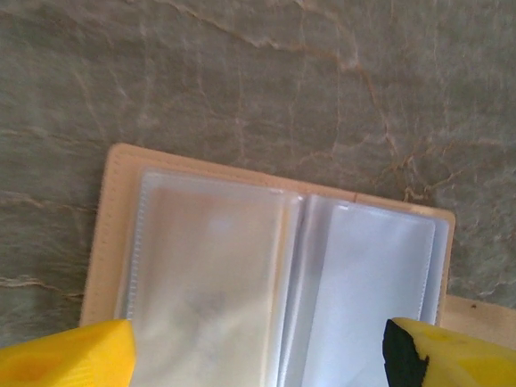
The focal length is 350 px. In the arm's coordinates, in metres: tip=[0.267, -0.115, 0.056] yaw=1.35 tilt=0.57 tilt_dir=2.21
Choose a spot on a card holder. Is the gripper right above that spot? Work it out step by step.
Card holder: pixel (259, 295)
Where the gripper would land: (217, 300)
Offset right in the picture ≈ 0.018 m
Offset up in the picture ≈ -0.001 m
Picture right, in the arm's axes = (cos(yaw), sin(yaw)) = (cos(1.35), sin(1.35)) = (0.219, 0.976)
Picture up, in the arm's axes = (-sin(yaw), cos(yaw)) = (-0.976, 0.219)
Move = offset right × picture right + offset up × picture up = 0.018 × (0.219, 0.976) + (-0.001) × (-0.976, 0.219) = (0.005, 0.017) m
Goal = tip + move = (0.267, -0.115) + (0.005, 0.017) = (0.272, -0.098) m
Distance to move = √(0.005² + 0.017²) = 0.018 m
Lined up (within 0.02 m)? 0.018 < 0.02, so yes
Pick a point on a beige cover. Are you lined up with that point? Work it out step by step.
Beige cover: pixel (126, 161)
Where the gripper would land: (217, 300)
Offset right in the picture ≈ -0.030 m
Offset up in the picture ≈ 0.051 m
Picture right, in the arm's axes = (cos(yaw), sin(yaw)) = (cos(1.35), sin(1.35)) = (0.219, 0.976)
Picture up, in the arm's axes = (-sin(yaw), cos(yaw)) = (-0.976, 0.219)
Move = offset right × picture right + offset up × picture up = -0.030 × (0.219, 0.976) + 0.051 × (-0.976, 0.219) = (-0.056, -0.018) m
Goal = tip + move = (0.267, -0.115) + (-0.056, -0.018) = (0.211, -0.133) m
Distance to move = √((-0.056)² + (-0.018)²) = 0.059 m
Lined up (within 0.02 m)? 0.059 ≥ 0.02, so no
